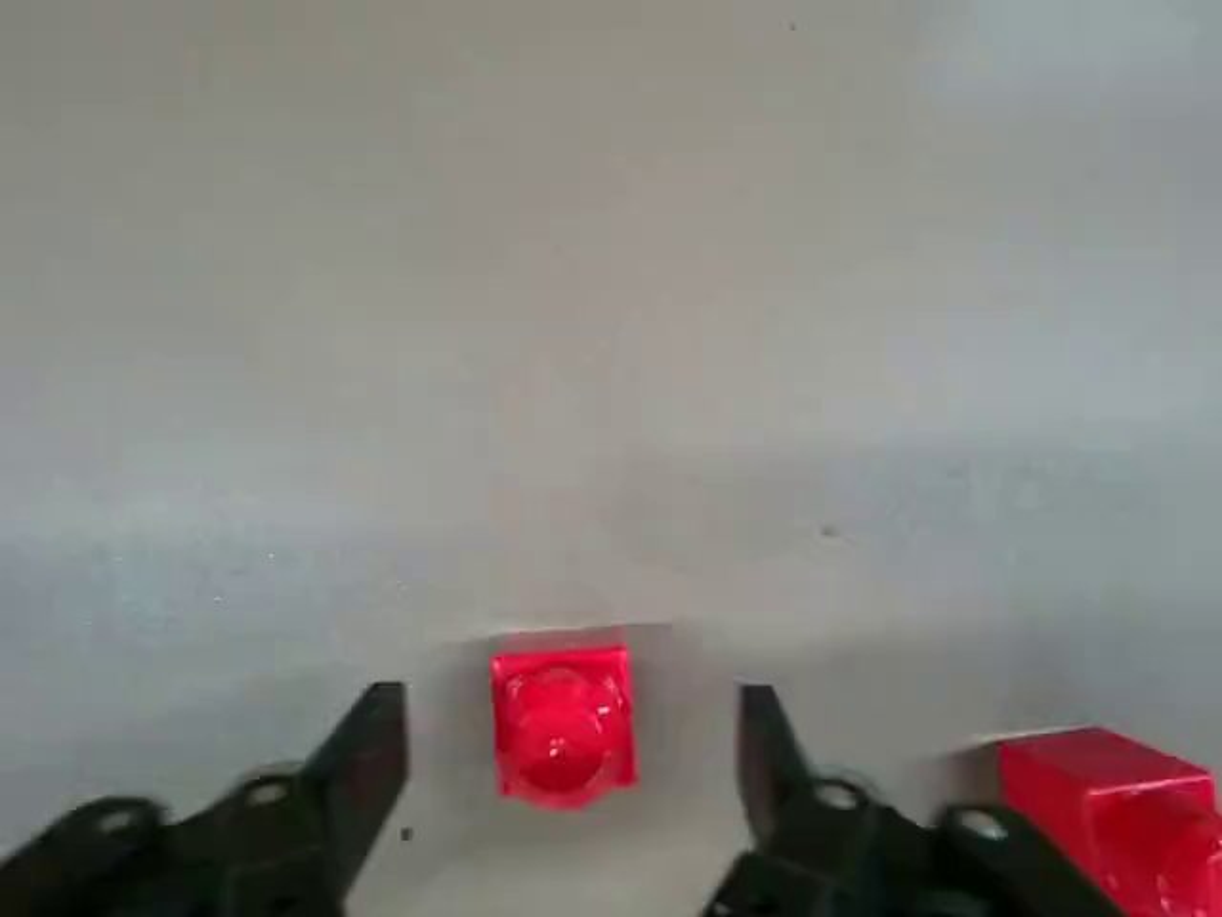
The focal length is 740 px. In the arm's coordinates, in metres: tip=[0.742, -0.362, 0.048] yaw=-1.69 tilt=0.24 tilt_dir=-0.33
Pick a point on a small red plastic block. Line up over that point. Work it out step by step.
Small red plastic block: pixel (562, 709)
Going straight down, the gripper lands at: (575, 705)
Offset right in the image ≈ -0.003 m
Offset up in the image ≈ -0.001 m
Image right, in the arm's axes = (cos(yaw), sin(yaw)) = (cos(-1.69), sin(-1.69)) = (-0.119, -0.993)
Image up, in the arm's axes = (-sin(yaw), cos(yaw)) = (0.993, -0.119)
Move = offset right × image right + offset up × image up = -0.003 × (-0.119, -0.993) + (-0.001) × (0.993, -0.119) = (-0.001, 0.003) m
Target = tip + move = (0.742, -0.362) + (-0.001, 0.003) = (0.741, -0.359) m
Length of the move = √((-0.001)² + 0.003²) = 0.003 m
Lined up before moving (within 0.02 m)? 0.003 < 0.02, so yes
